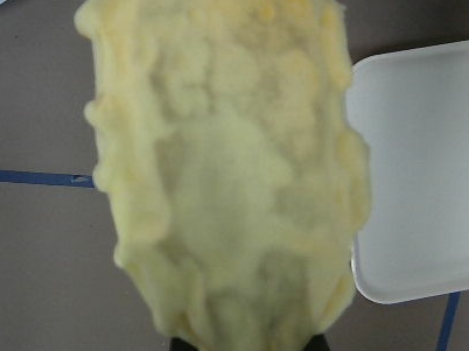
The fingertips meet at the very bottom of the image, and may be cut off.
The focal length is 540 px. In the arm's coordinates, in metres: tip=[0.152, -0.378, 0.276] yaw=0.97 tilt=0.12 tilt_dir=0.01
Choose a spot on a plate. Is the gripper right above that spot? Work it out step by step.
Plate: pixel (467, 121)
Spot straight below the gripper: (194, 147)
Error right in the image ≈ 0.226 m
Error up in the image ≈ 0.012 m
Image right, in the arm's axes = (cos(yaw), sin(yaw)) = (cos(0.97), sin(0.97)) = (0.565, 0.825)
Image up, in the arm's axes = (-sin(yaw), cos(yaw)) = (-0.825, 0.565)
Move = error right · image right + error up · image up = 0.226 · (0.565, 0.825) + 0.012 · (-0.825, 0.565) = (0.118, 0.193) m
Goal = tip + move = (0.152, -0.378) + (0.118, 0.193) = (0.270, -0.185) m
Length of the move = √(0.118² + 0.193²) = 0.226 m
Lined up (within 0.02 m)? 0.226 ≥ 0.02, so no
